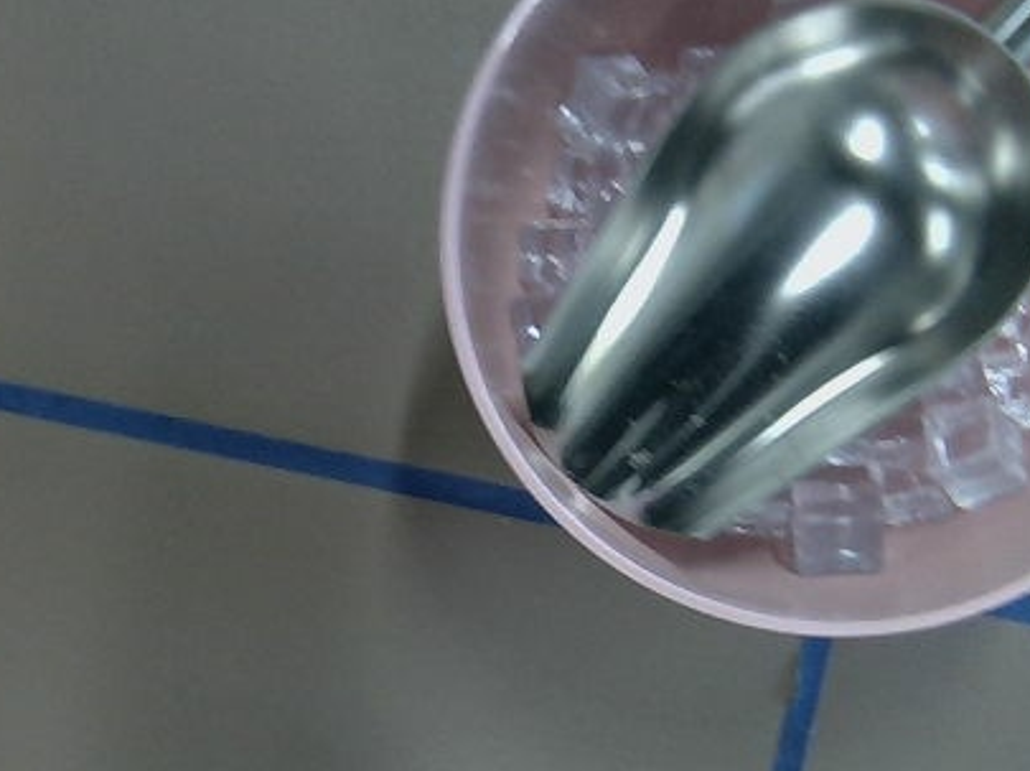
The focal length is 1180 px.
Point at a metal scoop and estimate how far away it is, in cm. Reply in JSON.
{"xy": [840, 215], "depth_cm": 30.1}
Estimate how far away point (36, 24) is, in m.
0.389
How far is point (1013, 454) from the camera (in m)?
0.337
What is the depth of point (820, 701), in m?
0.390
